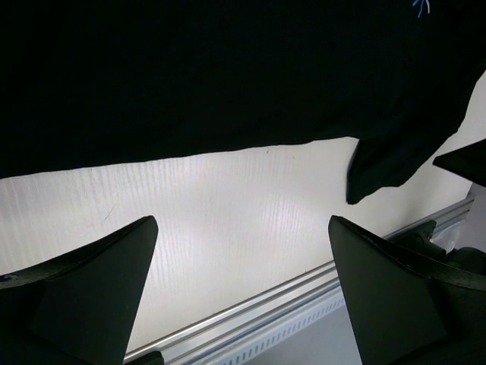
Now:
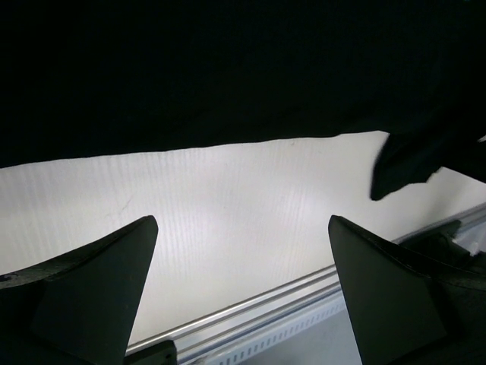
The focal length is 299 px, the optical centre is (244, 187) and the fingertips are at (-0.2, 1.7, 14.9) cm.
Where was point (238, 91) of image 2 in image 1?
[213, 103]
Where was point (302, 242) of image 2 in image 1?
[284, 247]
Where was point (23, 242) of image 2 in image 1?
[5, 254]
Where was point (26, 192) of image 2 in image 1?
[8, 204]
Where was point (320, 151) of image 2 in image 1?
[294, 158]
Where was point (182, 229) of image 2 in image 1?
[164, 237]
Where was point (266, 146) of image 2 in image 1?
[241, 154]
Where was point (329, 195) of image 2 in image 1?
[308, 200]
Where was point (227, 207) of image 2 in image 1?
[207, 214]
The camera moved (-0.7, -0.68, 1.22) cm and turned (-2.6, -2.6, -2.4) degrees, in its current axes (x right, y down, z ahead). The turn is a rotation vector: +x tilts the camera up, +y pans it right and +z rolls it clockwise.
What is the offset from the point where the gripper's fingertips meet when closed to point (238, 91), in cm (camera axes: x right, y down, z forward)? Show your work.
Same point in image 1: (213, 103)
Lens distortion: small
Corrected for the turn = (213, 103) rotated by (2.6, 2.6, 2.4) degrees = (230, 88)
Shift in x = 230 − 238 = -8 px, too small to triangulate
Depth by eye ≈ 22.1 cm
Right of the camera = (x − centre x) × depth ÷ focal length = (238 − 244) × 22.1 ÷ 299 = -0.4 cm
Down from the camera = (y − centre y) × depth ÷ focal length = (91 − 187) × 22.1 ÷ 299 = -7.1 cm
Offset = (right, down, depth) − fingertips = (-0.4, -7.1, 22.1) − (-0.2, 1.7, 14.9) = (-0.2, -8.8, 7.2) cm
If I closed now, would that point be between the fingertips? no
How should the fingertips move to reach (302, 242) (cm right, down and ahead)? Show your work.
Same point in image 1: (284, 247)
Lens distortion: small
Corrected for the turn = (284, 247) rotated by (2.6, 2.6, 2.4) degrees = (295, 235)
Shift in x = 295 − 302 = -7 px, too small to triangulate
Depth by eye ≈ 36.7 cm
Right of the camera = (x − centre x) × depth ÷ focal length = (302 − 244) × 36.7 ÷ 299 = 7.1 cm
Down from the camera = (y − centre y) × depth ÷ focal length = (242 − 187) × 36.7 ÷ 299 = 6.8 cm
Offset = (right, down, depth) − fingertips = (7.1, 6.8, 36.7) − (-0.2, 1.7, 14.9) = (7.3, 5.1, 21.8) cm
If I closed now, would that point be between the fingertips? no
